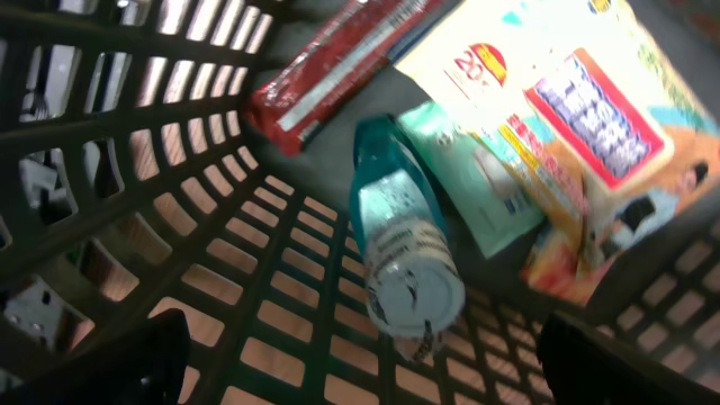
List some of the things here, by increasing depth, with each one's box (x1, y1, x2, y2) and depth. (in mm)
- teal plastic bottle: [349, 116, 465, 341]; 115 mm
- black plastic basket: [0, 0, 720, 404]; 154 mm
- colorful snack bag: [397, 0, 720, 304]; 223 mm
- red snack wrapper: [245, 0, 443, 155]; 237 mm
- light green packet: [397, 101, 543, 258]; 264 mm

